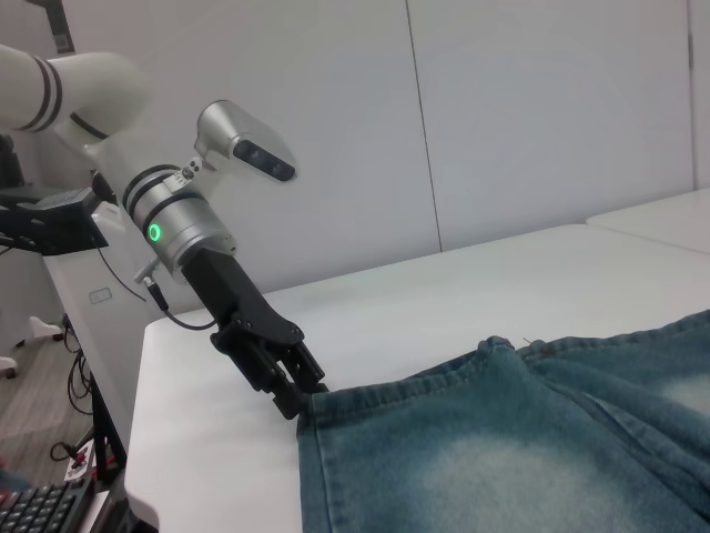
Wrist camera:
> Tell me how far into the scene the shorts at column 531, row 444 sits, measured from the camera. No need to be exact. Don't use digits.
forty-three centimetres
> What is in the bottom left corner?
A black keyboard
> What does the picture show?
A white robot arm with a black gripper holds the edge of a blue denim garment on a white table.
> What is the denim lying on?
The denim is lying on the white table.
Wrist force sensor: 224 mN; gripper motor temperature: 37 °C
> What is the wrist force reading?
224 mN
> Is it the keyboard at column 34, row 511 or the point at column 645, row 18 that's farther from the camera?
the point at column 645, row 18
